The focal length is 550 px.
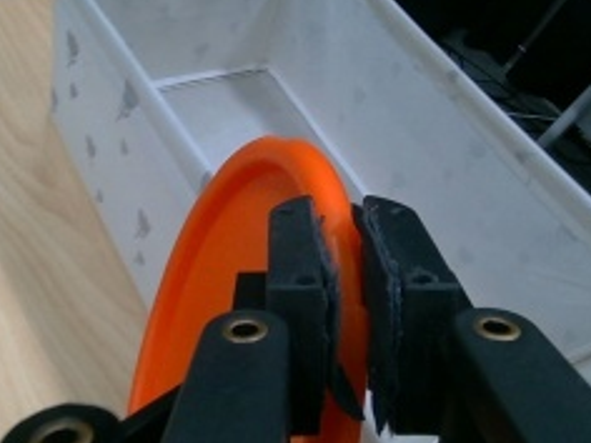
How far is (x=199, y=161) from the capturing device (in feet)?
0.98

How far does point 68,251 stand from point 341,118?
31.2 centimetres

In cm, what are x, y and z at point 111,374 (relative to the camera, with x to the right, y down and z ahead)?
(-13.8, 11.4, 40.9)

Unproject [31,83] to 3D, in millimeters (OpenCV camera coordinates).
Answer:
(-263, -137, 534)

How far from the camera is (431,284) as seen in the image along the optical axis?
81 mm

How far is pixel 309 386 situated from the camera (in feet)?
0.27

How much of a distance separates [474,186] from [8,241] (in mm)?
401

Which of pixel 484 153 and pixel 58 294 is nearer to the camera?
pixel 58 294

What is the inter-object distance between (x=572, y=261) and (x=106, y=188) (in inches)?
14.94

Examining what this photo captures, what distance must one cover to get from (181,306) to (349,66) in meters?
0.40

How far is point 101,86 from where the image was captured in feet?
1.22

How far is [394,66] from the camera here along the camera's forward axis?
0.52 m

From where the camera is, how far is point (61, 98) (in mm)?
461

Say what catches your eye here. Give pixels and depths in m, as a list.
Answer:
- bin [467,153]: 0.487 m
- disc [204,279]: 0.215 m

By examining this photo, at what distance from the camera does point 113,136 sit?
1.252ft

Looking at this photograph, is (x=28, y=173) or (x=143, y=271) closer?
(x=143, y=271)

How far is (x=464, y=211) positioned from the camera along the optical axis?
508 millimetres

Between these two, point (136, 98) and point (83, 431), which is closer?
point (83, 431)
